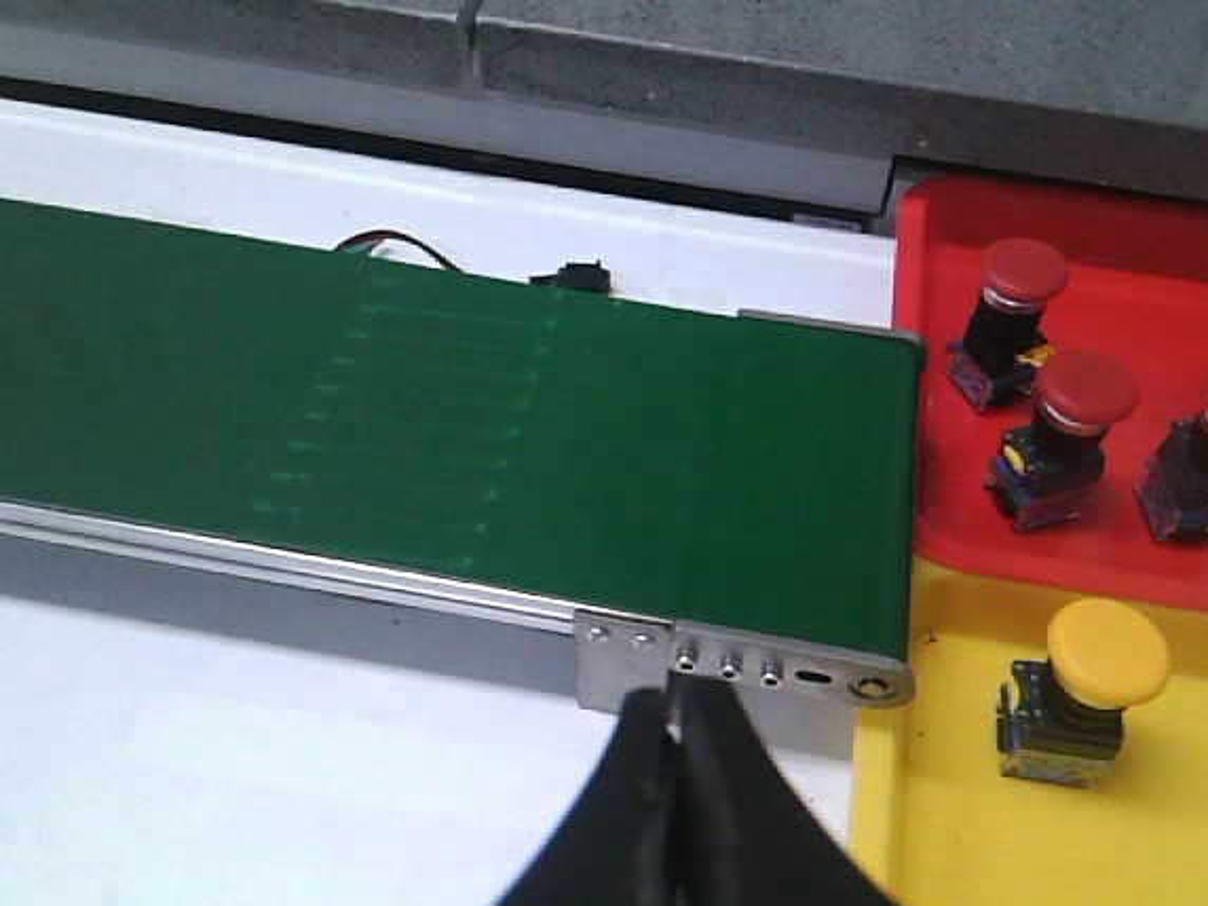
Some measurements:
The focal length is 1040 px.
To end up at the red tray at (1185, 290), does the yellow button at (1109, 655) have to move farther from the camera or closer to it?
farther

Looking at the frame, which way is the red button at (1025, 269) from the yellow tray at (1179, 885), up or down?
up

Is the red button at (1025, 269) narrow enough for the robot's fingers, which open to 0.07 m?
yes

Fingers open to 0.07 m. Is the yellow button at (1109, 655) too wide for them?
no

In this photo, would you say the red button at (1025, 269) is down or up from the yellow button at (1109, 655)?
up

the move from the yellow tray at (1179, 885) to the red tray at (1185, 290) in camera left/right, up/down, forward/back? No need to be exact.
right: 0.10 m, up: 0.24 m, forward: 0.19 m

